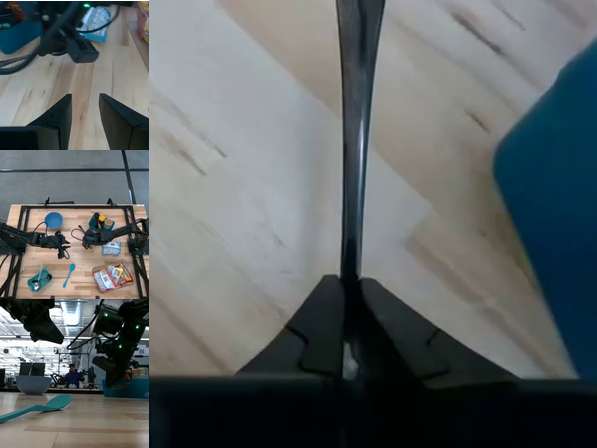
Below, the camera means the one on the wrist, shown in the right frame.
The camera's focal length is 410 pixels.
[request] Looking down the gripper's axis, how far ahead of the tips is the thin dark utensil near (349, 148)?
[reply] Approximately 1.6 cm.
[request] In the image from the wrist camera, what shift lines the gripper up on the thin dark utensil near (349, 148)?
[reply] 0.1 cm to the left, 3.7 cm up.
